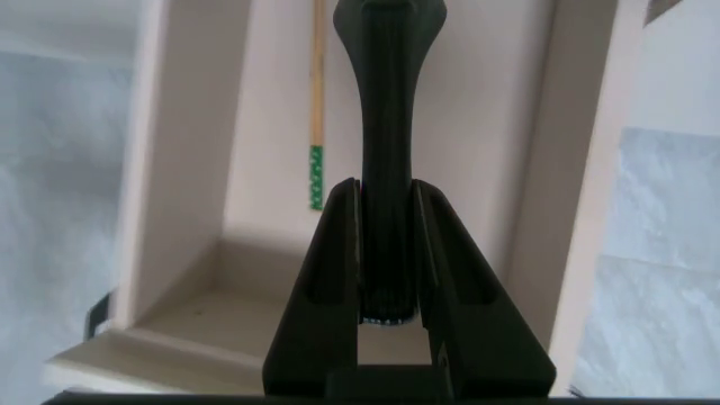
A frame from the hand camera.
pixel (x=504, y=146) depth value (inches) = 15.0
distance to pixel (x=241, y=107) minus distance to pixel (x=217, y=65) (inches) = 2.1
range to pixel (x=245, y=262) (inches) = 16.9
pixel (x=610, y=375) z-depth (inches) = 29.0
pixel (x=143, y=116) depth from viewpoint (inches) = 11.3
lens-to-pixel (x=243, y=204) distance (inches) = 16.8
